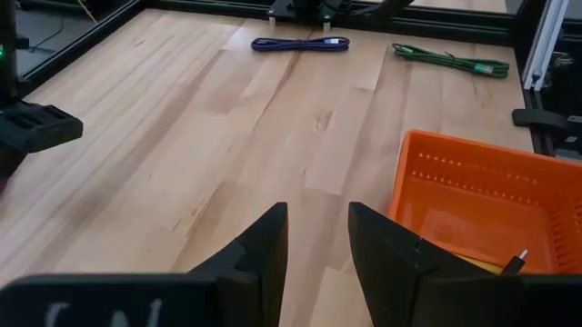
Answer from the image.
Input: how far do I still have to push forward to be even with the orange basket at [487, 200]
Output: The orange basket at [487, 200] is 7 inches ahead.
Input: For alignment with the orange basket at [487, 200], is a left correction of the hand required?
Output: No.
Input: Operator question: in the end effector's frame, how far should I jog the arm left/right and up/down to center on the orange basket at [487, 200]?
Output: Move the gripper 7 inches to the right and 3 inches down.
